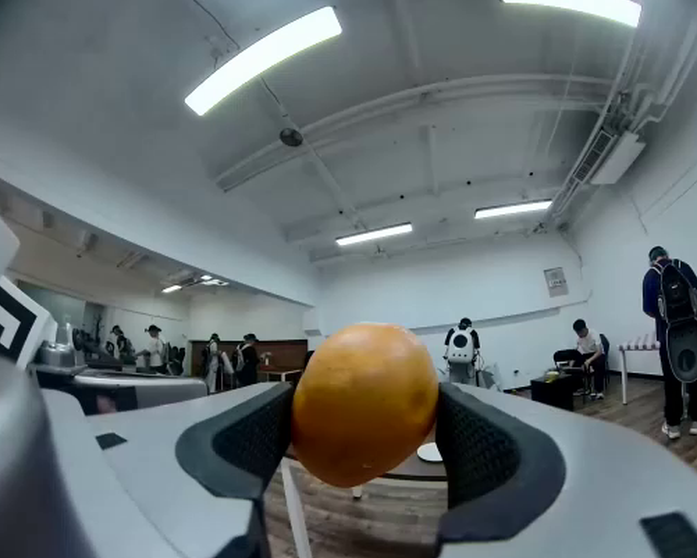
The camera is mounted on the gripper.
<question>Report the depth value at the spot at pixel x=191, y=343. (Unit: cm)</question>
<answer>Approximately 751.1 centimetres.</answer>
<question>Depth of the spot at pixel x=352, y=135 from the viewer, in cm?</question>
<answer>About 230.7 centimetres from the camera.</answer>
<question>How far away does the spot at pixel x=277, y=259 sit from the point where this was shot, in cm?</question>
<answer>It's roughly 416.9 centimetres from the lens.</answer>
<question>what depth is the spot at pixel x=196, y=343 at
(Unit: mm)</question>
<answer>It's 7346 millimetres away.</answer>
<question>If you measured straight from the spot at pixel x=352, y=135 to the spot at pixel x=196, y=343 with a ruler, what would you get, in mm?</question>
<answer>Looks like 9039 millimetres.</answer>
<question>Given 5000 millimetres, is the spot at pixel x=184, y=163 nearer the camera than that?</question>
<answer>yes</answer>
